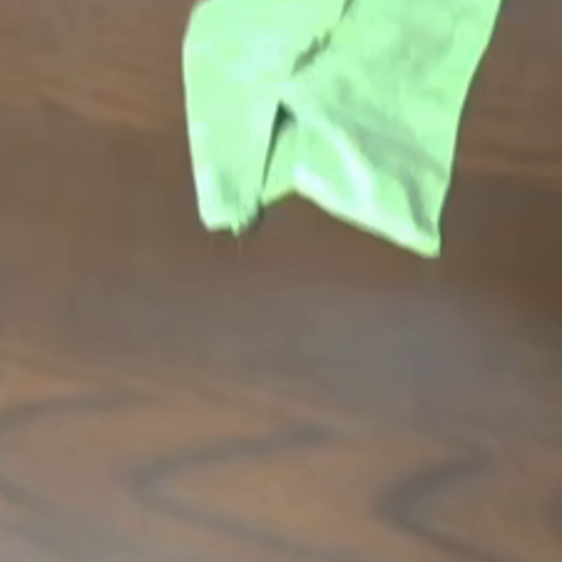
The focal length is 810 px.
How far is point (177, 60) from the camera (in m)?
0.555
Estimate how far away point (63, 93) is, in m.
0.546
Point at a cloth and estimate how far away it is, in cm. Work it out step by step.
Location: (334, 46)
Opposite edges: (184, 45), (466, 92)
Size in the image = √((466 − 184)² + (92 − 45)²) = 286 px
Actual size ≈ 19.3 cm
Distance = focal length × actual size / size in the image = 810 × 19.3 / 286 = 54.7 cm
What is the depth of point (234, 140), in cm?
51.3
